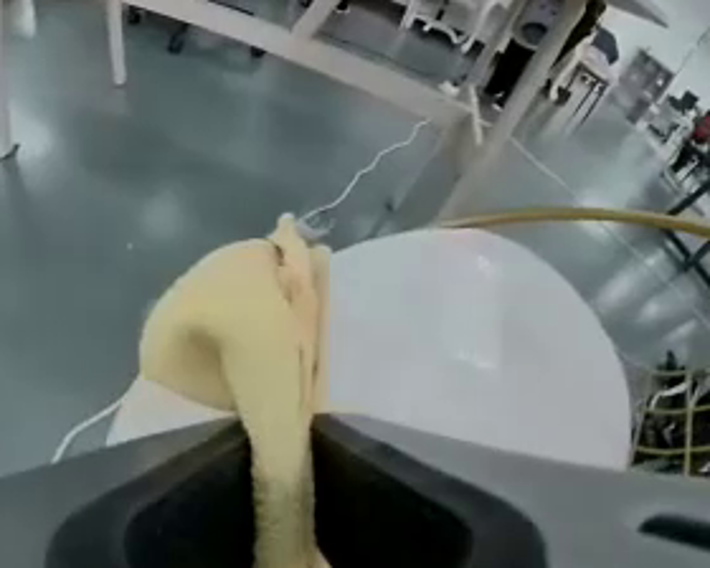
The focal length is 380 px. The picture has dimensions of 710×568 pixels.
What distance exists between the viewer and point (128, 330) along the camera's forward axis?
622 millimetres

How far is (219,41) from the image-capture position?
142.8 cm

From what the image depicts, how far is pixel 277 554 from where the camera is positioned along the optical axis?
87 millimetres

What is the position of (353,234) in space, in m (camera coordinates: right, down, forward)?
(-0.002, -0.131, 1.014)

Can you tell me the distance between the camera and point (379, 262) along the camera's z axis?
315 millimetres

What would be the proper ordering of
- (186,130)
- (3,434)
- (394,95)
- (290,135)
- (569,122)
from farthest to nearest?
(569,122) → (290,135) → (186,130) → (394,95) → (3,434)

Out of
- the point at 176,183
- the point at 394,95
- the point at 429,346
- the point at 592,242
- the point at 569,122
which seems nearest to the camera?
the point at 429,346

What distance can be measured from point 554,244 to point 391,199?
779 millimetres

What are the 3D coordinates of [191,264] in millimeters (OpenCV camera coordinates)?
(-344, -36, 757)

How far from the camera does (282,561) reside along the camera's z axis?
0.289 ft

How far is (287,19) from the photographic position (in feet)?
6.29

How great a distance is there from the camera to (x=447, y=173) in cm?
143.7

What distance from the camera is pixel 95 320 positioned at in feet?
1.98

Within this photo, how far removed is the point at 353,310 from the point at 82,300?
600mm

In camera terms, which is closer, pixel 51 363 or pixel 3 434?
pixel 3 434

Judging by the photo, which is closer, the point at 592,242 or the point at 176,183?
the point at 176,183

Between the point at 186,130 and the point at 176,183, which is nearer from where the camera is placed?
the point at 176,183

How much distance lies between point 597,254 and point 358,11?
2.50 metres

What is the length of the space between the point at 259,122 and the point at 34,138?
2.281ft

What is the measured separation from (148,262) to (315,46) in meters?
0.55

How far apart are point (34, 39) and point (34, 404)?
144.3 centimetres

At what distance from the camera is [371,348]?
0.915 ft

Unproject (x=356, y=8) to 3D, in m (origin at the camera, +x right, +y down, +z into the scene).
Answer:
(0.081, -2.228, 2.655)
